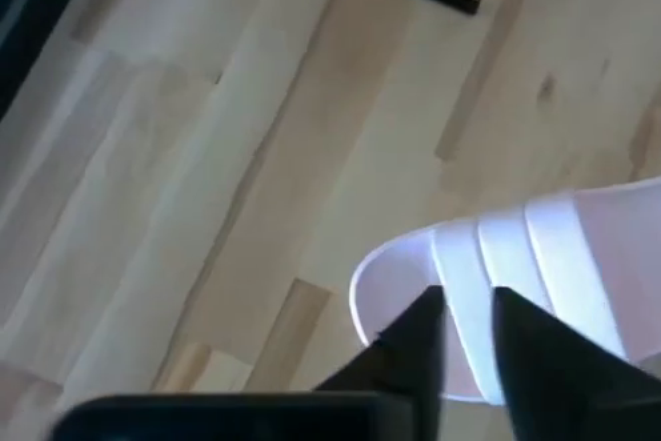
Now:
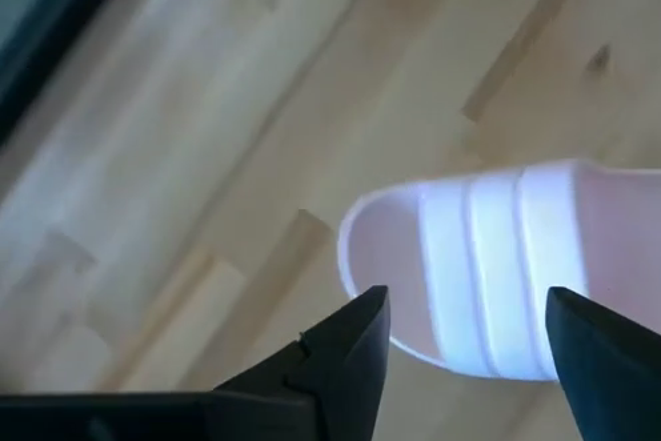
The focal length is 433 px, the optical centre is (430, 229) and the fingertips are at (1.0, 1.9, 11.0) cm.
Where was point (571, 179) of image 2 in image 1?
[573, 208]
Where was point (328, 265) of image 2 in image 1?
[336, 326]
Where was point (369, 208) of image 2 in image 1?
[376, 260]
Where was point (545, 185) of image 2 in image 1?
[553, 218]
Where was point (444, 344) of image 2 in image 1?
[475, 375]
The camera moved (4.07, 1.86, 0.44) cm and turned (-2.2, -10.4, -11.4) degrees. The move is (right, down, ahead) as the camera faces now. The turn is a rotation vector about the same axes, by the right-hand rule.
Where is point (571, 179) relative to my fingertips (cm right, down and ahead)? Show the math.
Same point in image 1: (573, 208)
Lens distortion: small
Without the rotation = (573, 208) rotated by (2.2, 10.4, 11.4) degrees = (670, 228)
Parallax in x = 670 - 571 = 99 px
Pixels from centre = 670 - 430 = 240 px
Depth = (focal length × move right - pixels from centre × move ahead) / parallax = (433 × 4.07 - 240 × 0.44) / 99 = (1762.31 - 105.6) / 99 = 1656.71 / 99 = 16.7 cm
Right of the camera = (x - centre x) × depth / focal length = (571 - 430) × 16.7 / 433 = 5.4 cm
Down from the camera = (y - centre y) × depth / focal length = (179 - 229) × 16.7 / 433 = -1.9 cm
From the fingertips = (right, down, depth) - fingertips = (5.4, -1.9, 16.7) - (1.0, 1.9, 11.0) = (4.4, -3.8, 5.7) cm
Between the fingers? no
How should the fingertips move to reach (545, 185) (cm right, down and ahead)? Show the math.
Same point in image 1: (553, 218)
Lens distortion: small
Without the rotation = (553, 218) rotated by (2.2, 10.4, 11.4) degrees = (645, 235)
Parallax in x = 645 - 545 = 100 px
Pixels from centre = 645 - 430 = 215 px
Depth = (focal length × move right - pixels from centre × move ahead) / parallax = (433 × 4.07 - 215 × 0.44) / 100 = (1762.31 - 94.6) / 100 = 1667.71 / 100 = 16.7 cm
Right of the camera = (x - centre x) × depth / focal length = (545 - 430) × 16.7 / 433 = 4.4 cm
Down from the camera = (y - centre y) × depth / focal length = (185 - 229) × 16.7 / 433 = -1.7 cm
From the fingertips = (right, down, depth) - fingertips = (4.4, -1.7, 16.7) - (1.0, 1.9, 11.0) = (3.4, -3.6, 5.7) cm
Between the fingers? no
